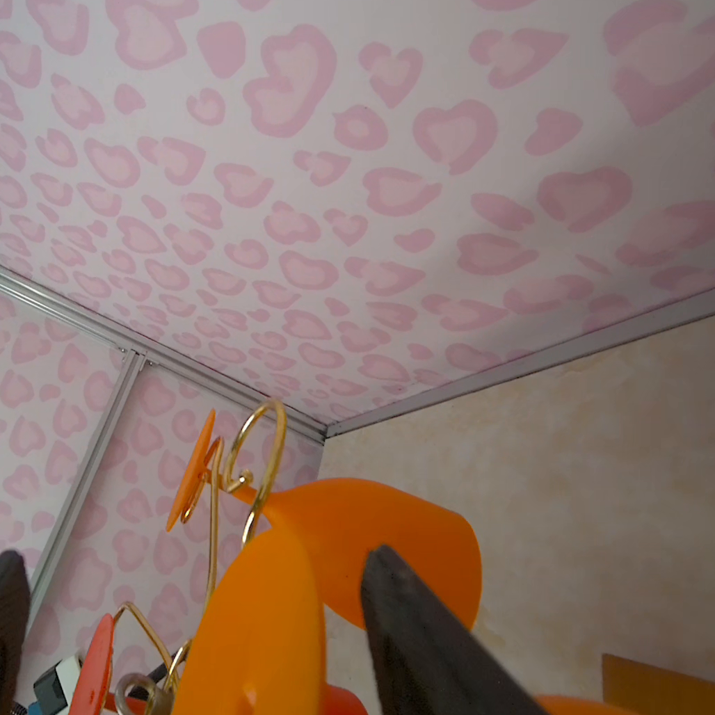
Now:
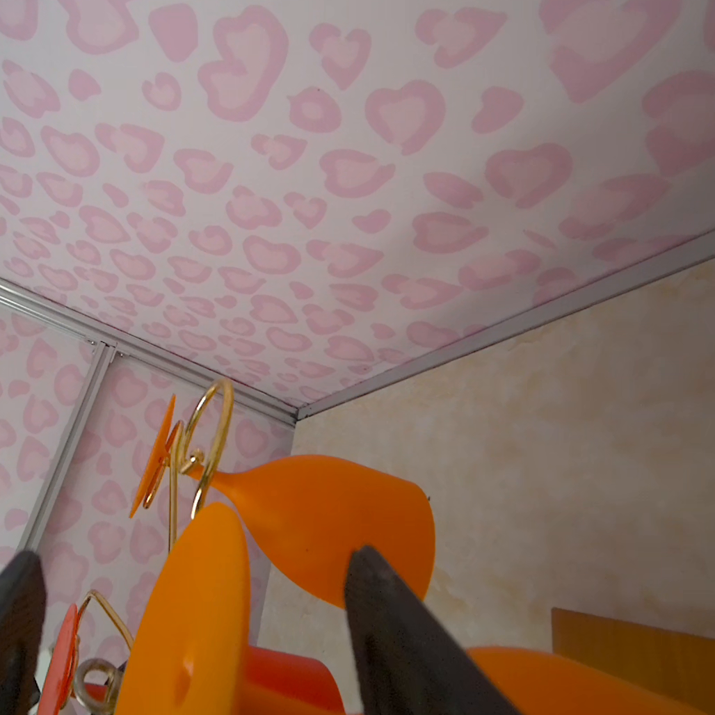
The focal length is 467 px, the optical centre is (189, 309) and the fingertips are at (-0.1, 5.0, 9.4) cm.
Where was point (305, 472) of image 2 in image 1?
[346, 496]
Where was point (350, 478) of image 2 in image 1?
[393, 505]
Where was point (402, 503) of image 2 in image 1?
[447, 535]
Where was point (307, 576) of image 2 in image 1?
[344, 602]
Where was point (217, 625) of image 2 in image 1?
[284, 657]
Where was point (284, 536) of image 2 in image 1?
[324, 560]
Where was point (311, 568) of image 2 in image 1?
[349, 595]
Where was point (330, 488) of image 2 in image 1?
[372, 514]
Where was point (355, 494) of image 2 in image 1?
[397, 522]
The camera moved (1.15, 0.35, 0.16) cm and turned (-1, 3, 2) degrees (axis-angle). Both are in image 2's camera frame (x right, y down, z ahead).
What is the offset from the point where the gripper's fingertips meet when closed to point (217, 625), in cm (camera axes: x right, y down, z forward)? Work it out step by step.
Match in image 1: (284, 657)
Lens distortion: small
With the camera's turn undone = (284, 657) rotated by (1, -3, -2) degrees = (269, 638)
Disparity in x = 269 − 217 = 52 px
Pixels from centre = 269 − 189 = 80 px
Depth = (focal length × move right − pixels from centre × move ahead) / disparity = (467 × 1.15 − 80 × 0.16) / 52 = (537.05 − 12.8) / 52 = 524.25 / 52 = 10.1 cm
Right of the camera ≈ 0.6 cm
Down from the camera ≈ 6.4 cm
From the fingertips = (right, down, depth) − fingertips = (0.6, 6.4, 10.1) − (-0.1, 5.0, 9.4) = (0.7, 1.4, 0.7) cm
Is that point where the fingertips would close? maybe
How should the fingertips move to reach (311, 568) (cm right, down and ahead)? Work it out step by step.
Match in image 1: (349, 595)
Lens distortion: small
With the camera's turn undone = (349, 595) rotated by (1, -3, -2) degrees = (330, 574)
Disparity in x = 330 − 311 = 19 px
Pixels from centre = 330 − 189 = 141 px
Depth = (focal length × move right − pixels from centre × move ahead) / disparity = (467 × 1.15 − 141 × 0.16) / 19 = (537.05 − 22.56) / 19 = 514.49 / 19 = 27.1 cm
Right of the camera ≈ 7.1 cm
Down from the camera ≈ 14.1 cm
From the fingertips = (right, down, depth) − fingertips = (7.1, 14.1, 27.1) − (-0.1, 5.0, 9.4) = (7.2, 9.1, 17.7) cm
Is that point where the fingertips would close? no
